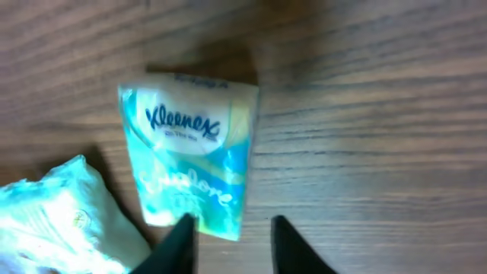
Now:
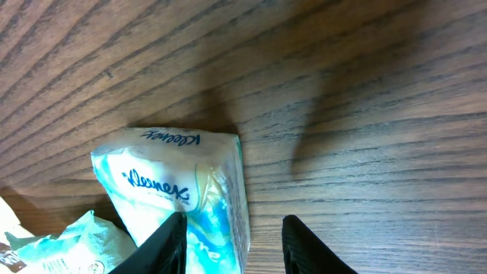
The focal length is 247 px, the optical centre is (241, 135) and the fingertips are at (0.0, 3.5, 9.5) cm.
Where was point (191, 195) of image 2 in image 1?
[221, 131]
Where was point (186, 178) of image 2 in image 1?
[220, 114]
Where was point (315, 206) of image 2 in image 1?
[315, 158]
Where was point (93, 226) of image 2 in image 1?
[82, 171]
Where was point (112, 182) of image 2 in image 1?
[134, 118]
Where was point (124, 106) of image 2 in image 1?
[153, 42]
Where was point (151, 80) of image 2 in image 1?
[192, 15]
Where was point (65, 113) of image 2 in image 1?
[76, 41]
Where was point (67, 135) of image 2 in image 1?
[70, 66]
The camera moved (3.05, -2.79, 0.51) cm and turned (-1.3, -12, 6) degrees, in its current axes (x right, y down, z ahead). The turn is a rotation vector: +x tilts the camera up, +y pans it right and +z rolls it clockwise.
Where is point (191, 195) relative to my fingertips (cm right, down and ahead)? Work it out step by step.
Match in image 1: (221, 131)
Lens distortion: small
With the camera's turn undone = (221, 131) rotated by (1.3, 12, -6) degrees = (272, 125)
Parallax in x = 272 - 191 = 81 px
Pixels from centre = 272 - 241 = 31 px
Depth = (focal length * move right - pixels from centre * move ahead) / parallax = (247 * 3.05 - 31 * 0.51) / 81 = (753.35 - 15.81) / 81 = 737.54 / 81 = 9.1 cm
Right of the camera = (x - centre x) * depth / focal length = (191 - 241) * 9.1 / 247 = -1.8 cm
Down from the camera = (y - centre y) * depth / focal length = (195 - 135) * 9.1 / 247 = 2.2 cm
Offset = (right, down, depth) - fingertips = (-1.8, 2.2, 9.1) - (0.0, 3.5, 9.5) = (-1.8, -1.3, -0.4) cm
Is that point where the fingertips would close? maybe
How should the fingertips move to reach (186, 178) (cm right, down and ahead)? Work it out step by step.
Match in image 1: (220, 114)
Lens distortion: small
With the camera's turn undone = (220, 114) rotated by (1.3, 12, -6) degrees = (269, 108)
Parallax in x = 269 - 186 = 83 px
Pixels from centre = 269 - 241 = 28 px
Depth = (focal length * move right - pixels from centre * move ahead) / parallax = (247 * 3.05 - 28 * 0.51) / 83 = (753.35 - 14.28) / 83 = 739.07 / 83 = 8.9 cm
Right of the camera = (x - centre x) * depth / focal length = (186 - 241) * 8.9 / 247 = -2.0 cm
Down from the camera = (y - centre y) * depth / focal length = (178 - 135) * 8.9 / 247 = 1.5 cm
Offset = (right, down, depth) - fingertips = (-2.0, 1.5, 8.9) - (0.0, 3.5, 9.5) = (-2.0, -2.0, -0.6) cm
Is that point where the fingertips would close? no
